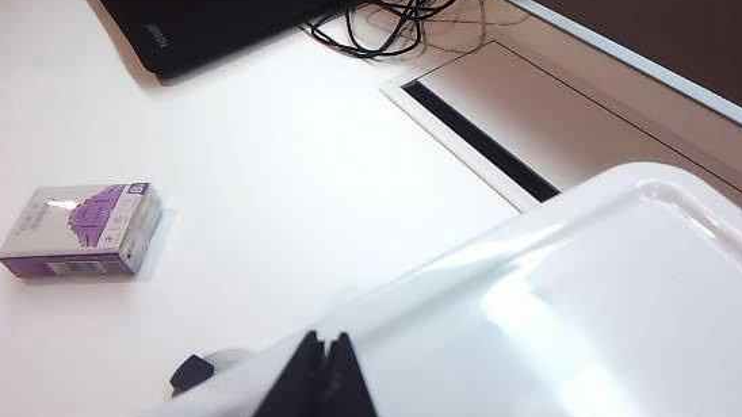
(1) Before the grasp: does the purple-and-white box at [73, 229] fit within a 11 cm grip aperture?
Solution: yes
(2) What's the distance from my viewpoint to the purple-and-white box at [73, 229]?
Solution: ~357 mm
